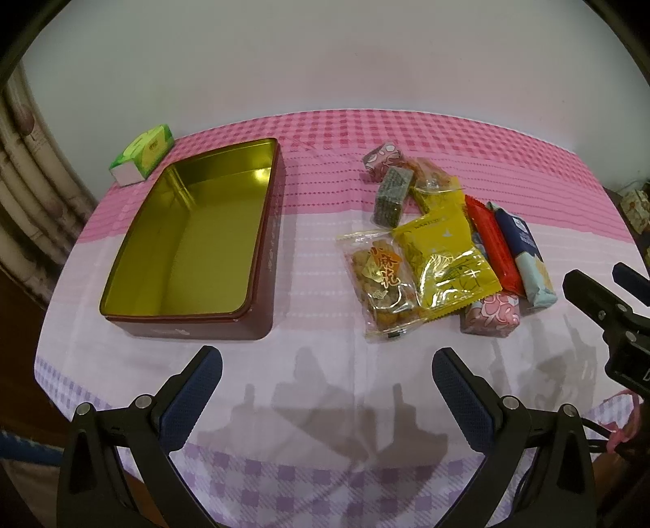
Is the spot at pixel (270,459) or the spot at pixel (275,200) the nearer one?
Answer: The spot at pixel (270,459).
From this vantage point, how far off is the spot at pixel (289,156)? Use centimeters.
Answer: Approximately 33 centimetres.
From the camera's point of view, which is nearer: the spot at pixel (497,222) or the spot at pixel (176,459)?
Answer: The spot at pixel (176,459).
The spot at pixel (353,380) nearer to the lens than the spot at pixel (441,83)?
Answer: Yes.
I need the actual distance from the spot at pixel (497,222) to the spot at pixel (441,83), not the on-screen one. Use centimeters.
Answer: Approximately 34 centimetres.
